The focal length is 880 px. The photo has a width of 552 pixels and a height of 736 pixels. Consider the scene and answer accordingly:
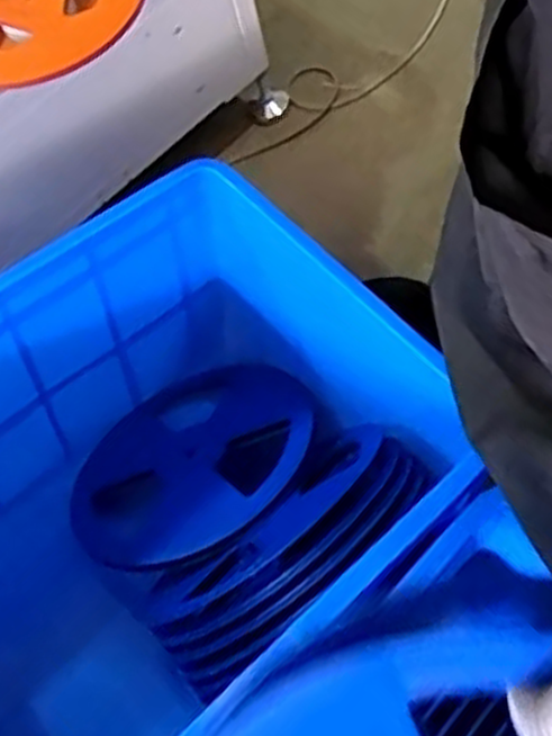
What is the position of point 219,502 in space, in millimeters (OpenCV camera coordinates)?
(-63, 147, 1083)

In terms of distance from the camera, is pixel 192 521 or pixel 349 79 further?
pixel 349 79

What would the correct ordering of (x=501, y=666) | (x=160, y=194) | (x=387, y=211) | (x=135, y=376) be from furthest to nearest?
(x=387, y=211), (x=135, y=376), (x=160, y=194), (x=501, y=666)

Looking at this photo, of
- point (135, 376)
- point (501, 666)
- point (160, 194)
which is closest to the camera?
point (501, 666)

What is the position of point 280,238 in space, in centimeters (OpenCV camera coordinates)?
(0.6, -15.9, 104.6)

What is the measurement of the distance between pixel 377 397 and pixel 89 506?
0.393 meters

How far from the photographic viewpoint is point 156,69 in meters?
1.259

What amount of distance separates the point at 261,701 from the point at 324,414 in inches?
28.43

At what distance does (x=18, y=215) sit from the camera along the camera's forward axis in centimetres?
126.8

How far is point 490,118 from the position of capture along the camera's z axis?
42.5 centimetres

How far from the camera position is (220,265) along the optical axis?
1149mm

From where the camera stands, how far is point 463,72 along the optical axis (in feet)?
4.911

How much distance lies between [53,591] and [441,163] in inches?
33.19

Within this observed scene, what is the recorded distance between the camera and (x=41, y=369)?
43.00 inches

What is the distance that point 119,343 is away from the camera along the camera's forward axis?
3.832 feet

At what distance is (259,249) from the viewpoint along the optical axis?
1.069 metres

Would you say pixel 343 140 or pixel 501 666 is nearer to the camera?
pixel 501 666

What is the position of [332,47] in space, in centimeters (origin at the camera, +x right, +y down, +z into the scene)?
(10.4, -59.4, 155.0)

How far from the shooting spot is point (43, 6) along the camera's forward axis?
98.3cm

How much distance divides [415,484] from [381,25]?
99.3 centimetres

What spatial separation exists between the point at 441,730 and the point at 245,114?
1229 millimetres

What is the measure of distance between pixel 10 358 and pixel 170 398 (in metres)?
0.296

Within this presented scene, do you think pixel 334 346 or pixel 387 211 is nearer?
pixel 334 346
